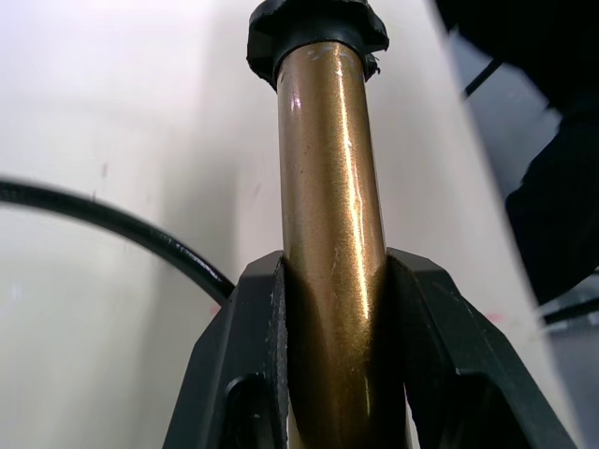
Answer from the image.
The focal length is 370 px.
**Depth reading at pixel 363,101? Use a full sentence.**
The estimated depth of pixel 363,101 from the camera is 0.099 meters.

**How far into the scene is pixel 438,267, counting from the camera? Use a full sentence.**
Looking through the camera, pixel 438,267 is about 0.077 meters away.

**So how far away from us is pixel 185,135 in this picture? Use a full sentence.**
The camera is separated from pixel 185,135 by 0.201 meters.

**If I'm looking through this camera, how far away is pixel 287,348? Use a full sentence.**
The depth of pixel 287,348 is 0.081 meters.

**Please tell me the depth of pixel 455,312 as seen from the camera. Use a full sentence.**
Pixel 455,312 sits 0.065 meters from the camera.

